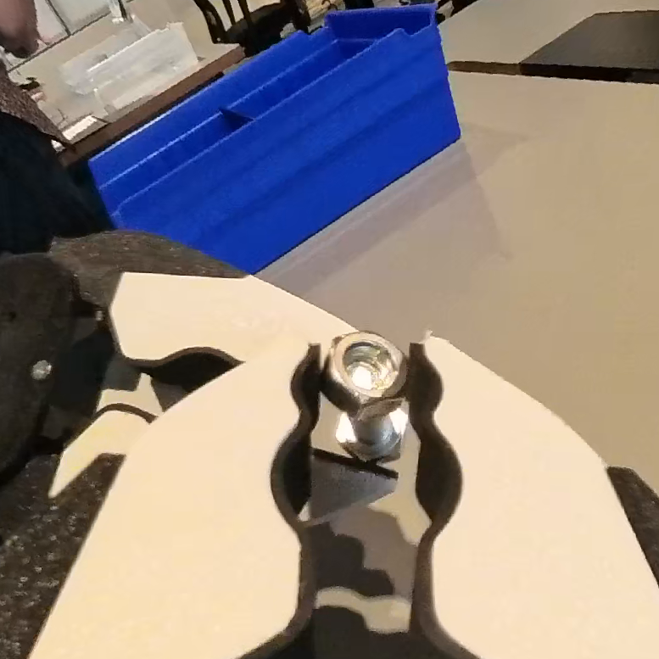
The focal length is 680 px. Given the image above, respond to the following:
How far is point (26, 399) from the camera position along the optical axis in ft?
0.642

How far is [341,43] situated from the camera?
705 mm

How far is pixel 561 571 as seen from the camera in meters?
0.073

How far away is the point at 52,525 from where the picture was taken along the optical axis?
8.1cm

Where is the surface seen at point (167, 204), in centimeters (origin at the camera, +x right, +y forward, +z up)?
(-11.3, 50.0, 8.5)

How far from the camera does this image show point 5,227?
1220 mm

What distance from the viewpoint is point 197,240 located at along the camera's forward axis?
523 millimetres

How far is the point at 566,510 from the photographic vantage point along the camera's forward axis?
3.21 inches

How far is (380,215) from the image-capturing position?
0.537m

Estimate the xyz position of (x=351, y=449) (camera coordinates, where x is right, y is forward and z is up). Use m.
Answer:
(0.006, 0.164, -0.030)

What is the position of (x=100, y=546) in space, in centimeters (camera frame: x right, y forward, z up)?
(-2.6, 7.8, -2.5)

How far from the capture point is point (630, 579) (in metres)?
0.072
